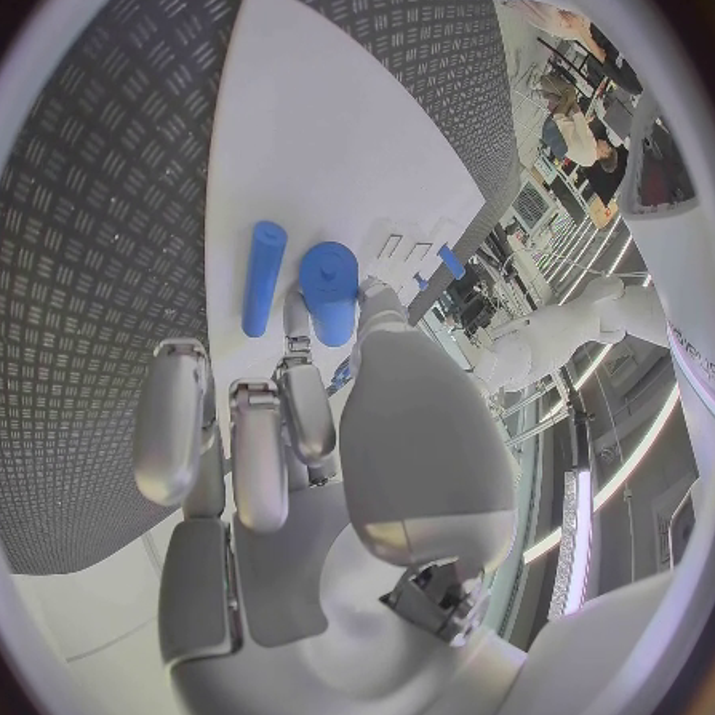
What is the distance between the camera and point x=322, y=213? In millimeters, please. 101 mm
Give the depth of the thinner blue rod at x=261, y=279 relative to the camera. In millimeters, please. 84 mm
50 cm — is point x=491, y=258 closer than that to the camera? No
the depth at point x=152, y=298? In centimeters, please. 6.4 cm
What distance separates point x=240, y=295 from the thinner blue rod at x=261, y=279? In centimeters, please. 2.6 cm
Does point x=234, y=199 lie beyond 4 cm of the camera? Yes
